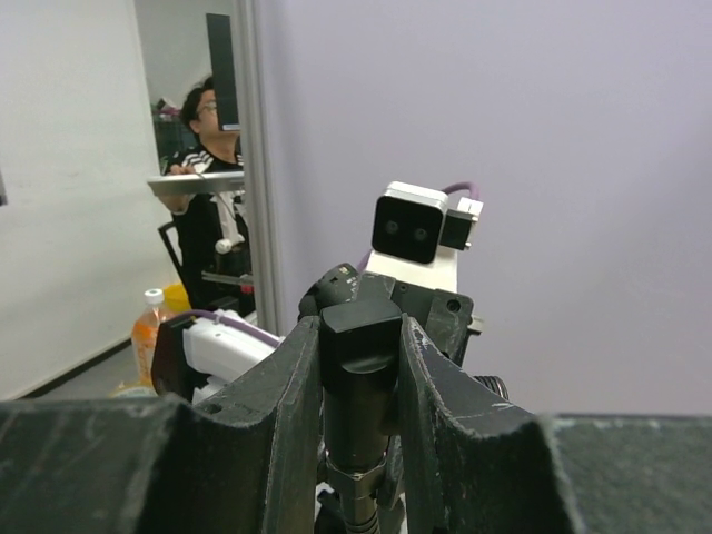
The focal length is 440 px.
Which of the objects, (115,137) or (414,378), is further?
(115,137)

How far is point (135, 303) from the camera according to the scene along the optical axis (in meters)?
2.577

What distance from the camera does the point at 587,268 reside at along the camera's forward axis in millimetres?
569

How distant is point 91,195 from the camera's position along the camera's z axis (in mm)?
2261

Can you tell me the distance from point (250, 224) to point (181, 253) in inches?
44.40

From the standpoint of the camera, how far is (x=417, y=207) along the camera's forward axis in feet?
0.852

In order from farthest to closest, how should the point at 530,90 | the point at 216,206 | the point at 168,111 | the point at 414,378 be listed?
1. the point at 168,111
2. the point at 216,206
3. the point at 530,90
4. the point at 414,378

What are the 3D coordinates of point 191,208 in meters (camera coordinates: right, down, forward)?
(-0.616, -0.233, 1.554)

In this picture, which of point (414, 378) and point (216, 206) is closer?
point (414, 378)

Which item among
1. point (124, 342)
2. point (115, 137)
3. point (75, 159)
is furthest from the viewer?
point (124, 342)

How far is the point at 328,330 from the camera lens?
0.417 ft

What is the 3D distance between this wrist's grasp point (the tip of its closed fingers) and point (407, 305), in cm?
10.9

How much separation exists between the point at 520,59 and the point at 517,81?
0.025 m

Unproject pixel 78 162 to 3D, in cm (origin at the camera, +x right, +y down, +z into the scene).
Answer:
(-144.4, -55.9, 218.1)

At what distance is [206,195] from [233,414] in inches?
61.68

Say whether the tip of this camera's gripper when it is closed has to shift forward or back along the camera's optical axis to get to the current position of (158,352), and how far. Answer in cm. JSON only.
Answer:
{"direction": "forward", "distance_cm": 34.6}

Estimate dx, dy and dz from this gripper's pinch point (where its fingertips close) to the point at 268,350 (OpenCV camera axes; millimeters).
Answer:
(-95, 60, 291)

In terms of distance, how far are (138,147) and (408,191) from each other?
8.780ft

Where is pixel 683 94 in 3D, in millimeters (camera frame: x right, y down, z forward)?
(352, -199, 477)

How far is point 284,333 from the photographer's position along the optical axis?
0.763 metres

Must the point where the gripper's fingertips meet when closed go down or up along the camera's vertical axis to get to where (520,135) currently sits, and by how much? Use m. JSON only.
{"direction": "up", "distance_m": 0.193}

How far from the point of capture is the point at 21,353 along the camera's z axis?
2.037 m

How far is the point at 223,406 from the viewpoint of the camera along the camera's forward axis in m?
0.074

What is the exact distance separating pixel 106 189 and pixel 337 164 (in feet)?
7.148

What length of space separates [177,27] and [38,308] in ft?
6.221

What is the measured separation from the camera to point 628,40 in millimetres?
480

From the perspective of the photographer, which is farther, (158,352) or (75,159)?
(75,159)
